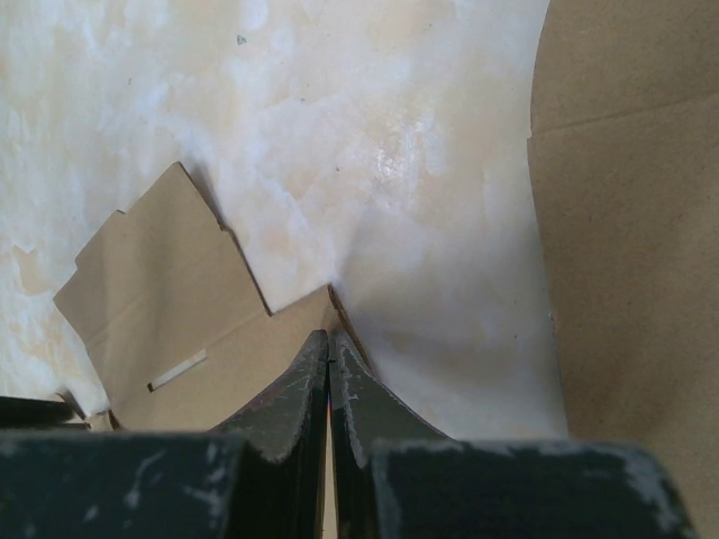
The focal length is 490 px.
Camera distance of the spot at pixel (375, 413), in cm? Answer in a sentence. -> Relative to the camera, the spot at pixel (375, 413) sits at a depth of 8.5 cm.
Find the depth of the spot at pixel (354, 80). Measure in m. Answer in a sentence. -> Seen from the camera, the spot at pixel (354, 80) lies at a depth of 0.138 m.
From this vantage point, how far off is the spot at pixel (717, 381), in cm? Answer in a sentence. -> The spot at pixel (717, 381) is at a depth of 10.2 cm.
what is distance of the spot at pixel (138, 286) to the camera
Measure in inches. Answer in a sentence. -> Along the camera's viewing axis, the spot at pixel (138, 286) is 8.3 in out.
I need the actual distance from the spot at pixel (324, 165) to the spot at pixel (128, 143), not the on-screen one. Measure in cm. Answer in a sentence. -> The spot at pixel (324, 165) and the spot at pixel (128, 143) sit about 10.2 cm from each other.
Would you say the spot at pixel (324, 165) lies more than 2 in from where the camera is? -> yes
